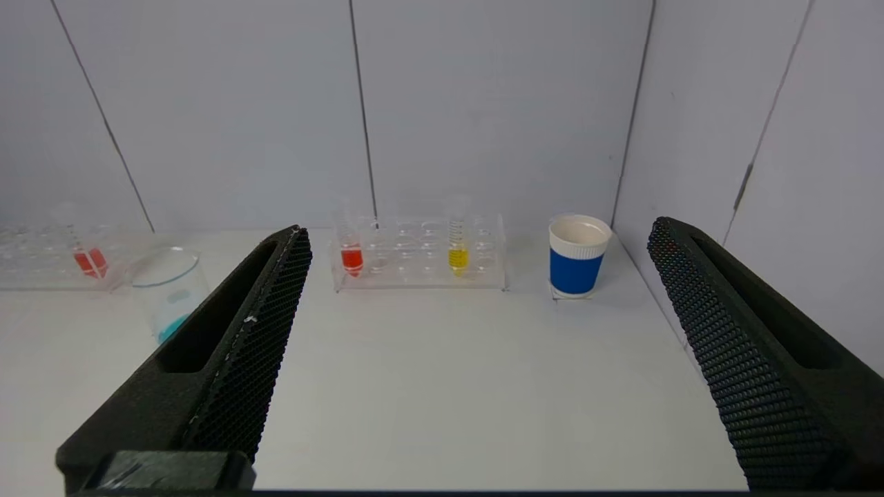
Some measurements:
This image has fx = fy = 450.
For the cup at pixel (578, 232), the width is 6.3 cm.
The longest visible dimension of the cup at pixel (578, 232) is 10.8 cm.
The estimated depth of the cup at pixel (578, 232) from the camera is 59.1 cm.
